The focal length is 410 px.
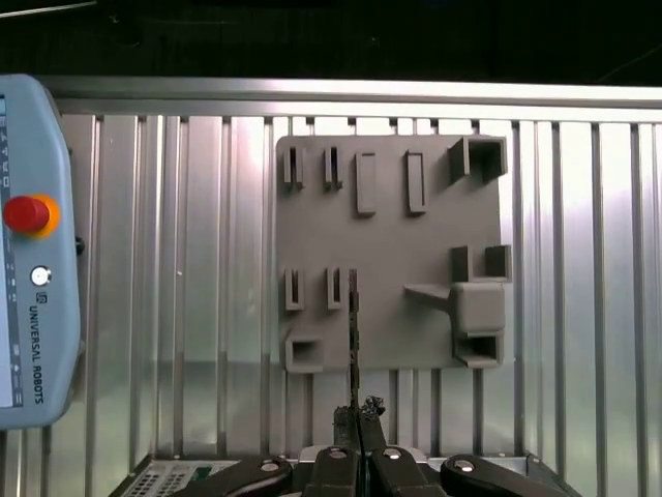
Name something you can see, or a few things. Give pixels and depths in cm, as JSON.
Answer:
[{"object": "red button", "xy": [26, 214], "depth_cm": 31.5}, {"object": "pale blue teach pendant", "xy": [36, 343], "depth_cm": 33.1}, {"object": "fixture plate", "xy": [403, 250], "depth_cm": 37.7}]

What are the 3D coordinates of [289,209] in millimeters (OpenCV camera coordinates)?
(-37, -41, 376)

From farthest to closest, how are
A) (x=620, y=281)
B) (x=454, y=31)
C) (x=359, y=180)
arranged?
1. (x=454, y=31)
2. (x=620, y=281)
3. (x=359, y=180)

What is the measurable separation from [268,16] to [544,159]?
41.49 inches

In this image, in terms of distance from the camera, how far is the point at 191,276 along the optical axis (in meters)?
0.378

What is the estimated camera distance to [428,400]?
1.249ft

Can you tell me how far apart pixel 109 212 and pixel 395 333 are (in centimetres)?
28.7

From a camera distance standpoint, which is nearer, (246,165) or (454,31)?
(246,165)

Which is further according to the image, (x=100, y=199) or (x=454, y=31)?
(x=454, y=31)

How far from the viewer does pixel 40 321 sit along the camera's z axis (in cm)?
33.1

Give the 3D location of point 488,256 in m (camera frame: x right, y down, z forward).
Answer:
(0.144, 0.002, 0.370)

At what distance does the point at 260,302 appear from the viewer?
37.9 centimetres

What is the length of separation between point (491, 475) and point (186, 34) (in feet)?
4.398

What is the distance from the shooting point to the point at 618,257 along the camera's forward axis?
15.41 inches

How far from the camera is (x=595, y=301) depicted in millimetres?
389

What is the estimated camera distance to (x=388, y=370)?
1.247 ft

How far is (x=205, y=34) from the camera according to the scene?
1165 mm

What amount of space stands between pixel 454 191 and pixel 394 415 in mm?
217
